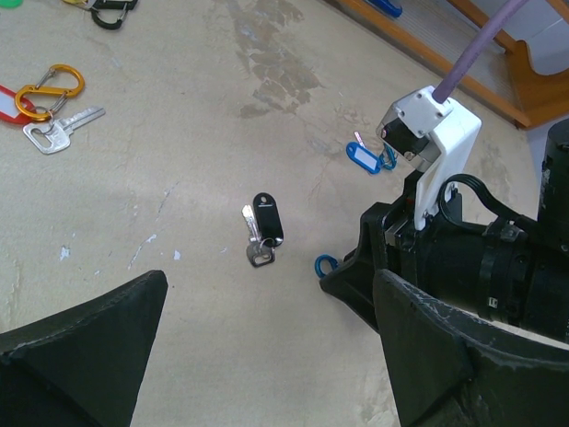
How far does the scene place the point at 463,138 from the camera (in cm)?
19.7

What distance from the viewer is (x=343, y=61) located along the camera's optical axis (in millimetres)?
427

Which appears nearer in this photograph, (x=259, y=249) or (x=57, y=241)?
(x=57, y=241)

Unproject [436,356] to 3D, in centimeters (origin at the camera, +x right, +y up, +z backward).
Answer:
(3.7, -3.5, -8.6)

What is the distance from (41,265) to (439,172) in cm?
24.5

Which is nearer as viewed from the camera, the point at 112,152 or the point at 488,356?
the point at 488,356

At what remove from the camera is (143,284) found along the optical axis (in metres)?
0.12

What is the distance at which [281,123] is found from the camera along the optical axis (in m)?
0.35

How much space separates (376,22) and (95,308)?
0.48 m

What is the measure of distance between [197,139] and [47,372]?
0.24 metres

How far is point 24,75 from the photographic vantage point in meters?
0.24

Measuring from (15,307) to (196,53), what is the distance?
24.0 centimetres

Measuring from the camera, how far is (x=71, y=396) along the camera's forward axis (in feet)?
0.27

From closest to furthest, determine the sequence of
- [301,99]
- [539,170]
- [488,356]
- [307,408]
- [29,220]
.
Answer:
[488,356] → [29,220] → [307,408] → [301,99] → [539,170]

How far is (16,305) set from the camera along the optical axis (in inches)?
8.16

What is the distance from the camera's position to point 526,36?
2.224 feet

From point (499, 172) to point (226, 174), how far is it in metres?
0.47

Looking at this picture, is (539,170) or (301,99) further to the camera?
(539,170)

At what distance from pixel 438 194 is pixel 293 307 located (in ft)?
0.50

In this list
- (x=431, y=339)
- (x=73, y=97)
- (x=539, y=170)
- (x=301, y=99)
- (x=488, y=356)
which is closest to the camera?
(x=488, y=356)

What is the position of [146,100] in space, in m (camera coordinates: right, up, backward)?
(-0.109, 0.089, -0.283)

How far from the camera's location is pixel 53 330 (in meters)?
0.08

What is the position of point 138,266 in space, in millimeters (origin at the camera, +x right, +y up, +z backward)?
(-101, -37, -248)
